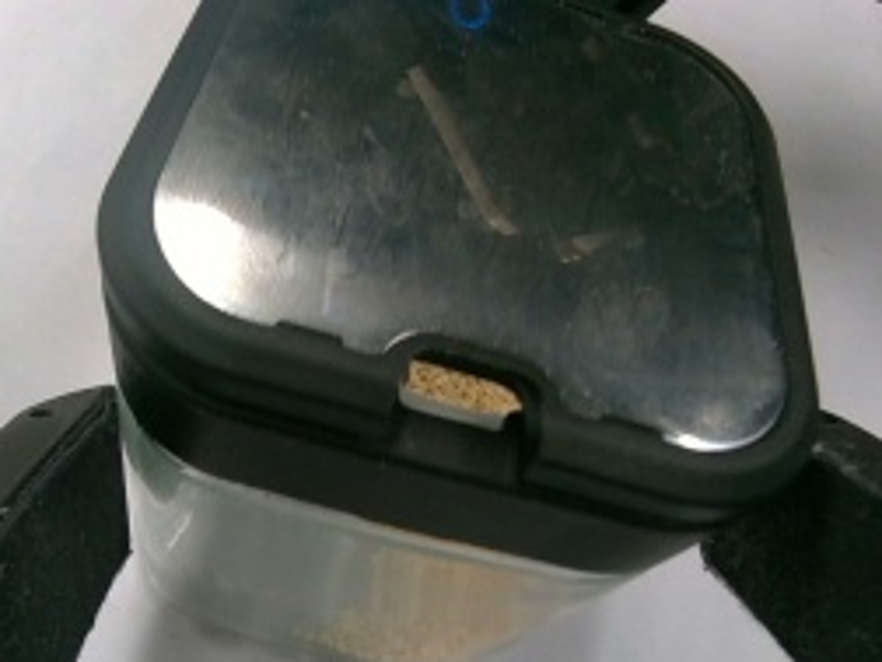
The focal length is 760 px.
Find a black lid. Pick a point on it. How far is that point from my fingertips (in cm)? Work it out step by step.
Where the fingertips would meet: pixel (407, 434), depth ≈ 11.2 cm
Black lid: pixel (460, 183), depth ≈ 8.9 cm
Forward = object depth − fingertip depth = 8.9 − 11.2 = -2.3 cm
Right of the fingertips ≈ 0.4 cm
Down from the fingertips ≈ -3.0 cm
Total distance = √(forward² + right² + down²) = √((-2.3)² + 0.4² + (-3.0)²) = 3.8 cm
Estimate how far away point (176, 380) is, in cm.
7.6
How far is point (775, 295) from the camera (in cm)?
8.9
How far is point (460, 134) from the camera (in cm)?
9.2
